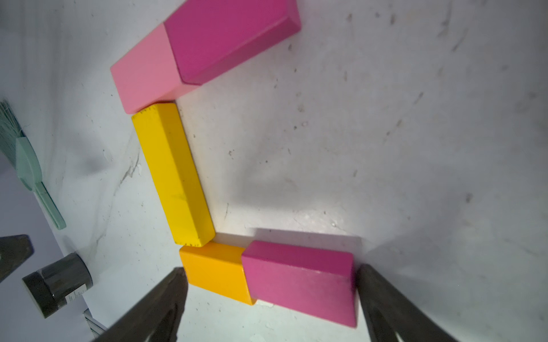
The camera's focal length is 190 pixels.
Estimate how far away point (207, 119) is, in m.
0.116
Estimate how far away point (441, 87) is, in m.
0.066
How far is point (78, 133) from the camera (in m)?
0.204
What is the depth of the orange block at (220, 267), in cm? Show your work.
Real size ≈ 3.4 cm
Endpoints: (212, 291), (228, 245)
Size in the image = √((228 - 212)² + (291 - 245)²) = 49 px
Depth = focal length × real size / size in the image = 190 × 3.4 / 49 = 13.2 cm
